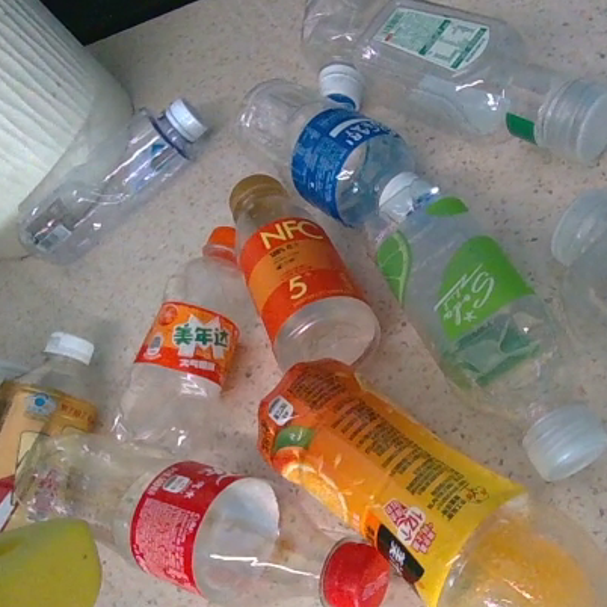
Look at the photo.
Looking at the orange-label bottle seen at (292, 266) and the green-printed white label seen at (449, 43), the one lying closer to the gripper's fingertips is the orange-label bottle.
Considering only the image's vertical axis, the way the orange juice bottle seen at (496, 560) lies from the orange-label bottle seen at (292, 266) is down.
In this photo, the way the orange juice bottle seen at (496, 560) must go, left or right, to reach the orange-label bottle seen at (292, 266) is left.
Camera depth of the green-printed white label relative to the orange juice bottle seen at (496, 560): farther.
